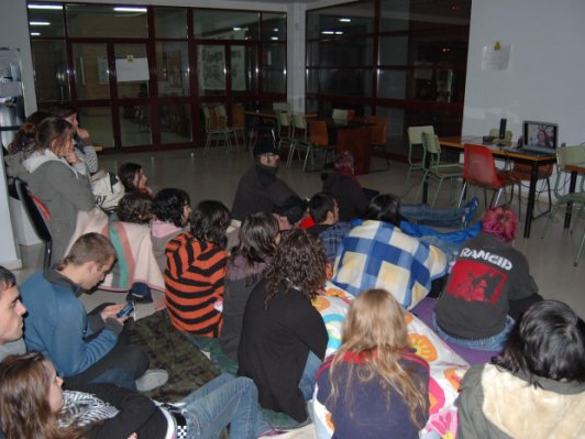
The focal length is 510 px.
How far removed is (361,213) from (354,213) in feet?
0.42

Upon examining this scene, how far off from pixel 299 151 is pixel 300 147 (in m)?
1.00

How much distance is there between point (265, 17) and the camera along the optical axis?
11.6 metres

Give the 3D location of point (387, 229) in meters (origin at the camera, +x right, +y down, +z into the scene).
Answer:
(0.54, 0.06, 2.88)

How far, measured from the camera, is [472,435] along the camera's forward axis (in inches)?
60.4

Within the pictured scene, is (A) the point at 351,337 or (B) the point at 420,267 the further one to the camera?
(B) the point at 420,267

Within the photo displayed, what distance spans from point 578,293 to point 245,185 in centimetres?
272

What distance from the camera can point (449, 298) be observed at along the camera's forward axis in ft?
8.58

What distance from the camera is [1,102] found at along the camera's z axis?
5065 millimetres

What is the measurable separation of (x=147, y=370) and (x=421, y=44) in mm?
7728

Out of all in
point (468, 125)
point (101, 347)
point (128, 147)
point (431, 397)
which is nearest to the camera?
point (431, 397)

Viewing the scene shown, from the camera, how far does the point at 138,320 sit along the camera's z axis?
341cm

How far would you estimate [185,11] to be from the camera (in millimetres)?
10692

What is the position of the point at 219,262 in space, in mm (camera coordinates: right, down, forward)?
(-392, 230, 2716)

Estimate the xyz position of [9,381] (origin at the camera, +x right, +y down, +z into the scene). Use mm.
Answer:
(-706, 403, 1263)

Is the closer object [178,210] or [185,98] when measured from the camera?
[178,210]

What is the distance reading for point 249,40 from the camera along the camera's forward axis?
1152cm

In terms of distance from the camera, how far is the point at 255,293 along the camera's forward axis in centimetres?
207

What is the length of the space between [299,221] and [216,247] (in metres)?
1.52

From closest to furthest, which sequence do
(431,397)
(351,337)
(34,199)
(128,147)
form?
(351,337), (431,397), (34,199), (128,147)

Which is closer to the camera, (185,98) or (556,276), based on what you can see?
(556,276)

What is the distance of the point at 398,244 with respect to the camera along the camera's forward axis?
288 cm

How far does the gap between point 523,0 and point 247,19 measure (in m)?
6.53
